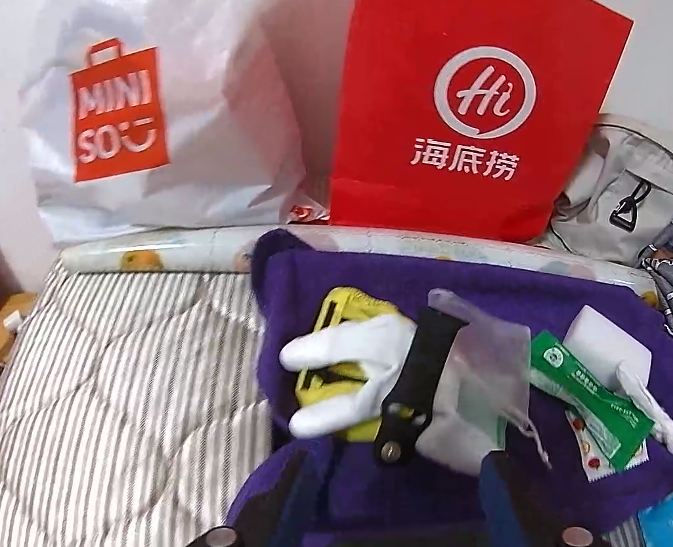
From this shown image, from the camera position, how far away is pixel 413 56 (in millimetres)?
278

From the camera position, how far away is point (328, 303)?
0.946 feet

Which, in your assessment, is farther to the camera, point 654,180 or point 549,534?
point 654,180

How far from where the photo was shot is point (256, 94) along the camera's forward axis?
276 mm

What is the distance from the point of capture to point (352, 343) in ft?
0.674

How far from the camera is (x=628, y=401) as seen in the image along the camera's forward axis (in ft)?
0.790

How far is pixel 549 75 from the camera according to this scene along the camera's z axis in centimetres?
27.6

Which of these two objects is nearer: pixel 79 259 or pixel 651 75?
pixel 79 259

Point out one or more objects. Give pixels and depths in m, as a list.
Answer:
- white glove [378, 347]: 0.206 m

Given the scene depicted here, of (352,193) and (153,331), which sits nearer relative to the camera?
(153,331)

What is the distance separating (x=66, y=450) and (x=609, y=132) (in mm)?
544

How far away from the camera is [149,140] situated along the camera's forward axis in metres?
0.258

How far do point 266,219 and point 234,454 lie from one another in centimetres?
19.3

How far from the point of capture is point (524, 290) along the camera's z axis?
31.8cm

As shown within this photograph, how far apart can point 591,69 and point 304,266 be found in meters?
0.295

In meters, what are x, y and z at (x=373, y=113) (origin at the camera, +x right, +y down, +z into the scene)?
(0.026, -0.133, 0.315)

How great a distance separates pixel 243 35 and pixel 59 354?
26.5 centimetres

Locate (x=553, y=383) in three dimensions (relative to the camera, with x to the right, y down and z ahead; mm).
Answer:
(162, 78, 262)
